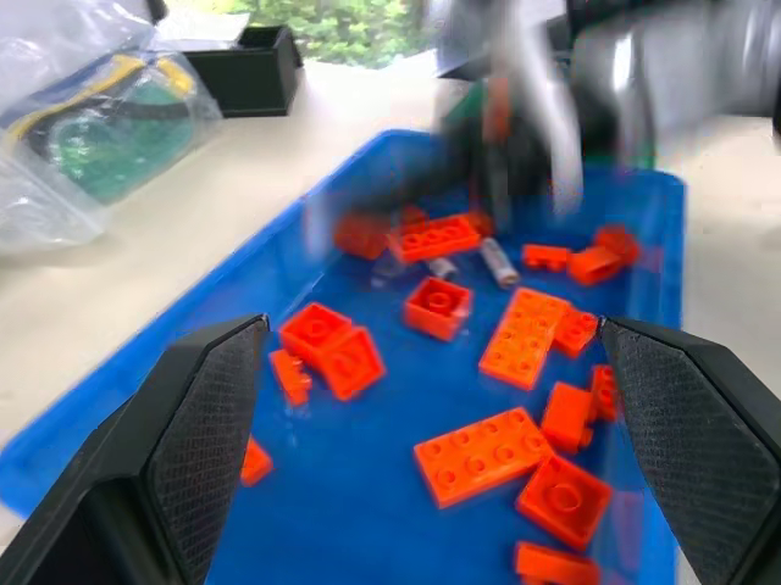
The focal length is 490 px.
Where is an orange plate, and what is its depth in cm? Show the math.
Position in the image: (492, 451)
Edges: (425, 478), (538, 431)
Size in the image = sqrt((538 - 425)^2 + (478 - 431)^2) = 122 px
Real size: about 5.8 cm
Distance = focal length * real size / size in the image = 490 * 5.8 / 122 = 23.3 cm
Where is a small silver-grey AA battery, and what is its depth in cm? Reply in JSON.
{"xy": [505, 274], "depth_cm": 31.1}
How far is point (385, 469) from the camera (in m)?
0.228
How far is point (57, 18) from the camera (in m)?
0.475
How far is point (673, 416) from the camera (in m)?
0.077
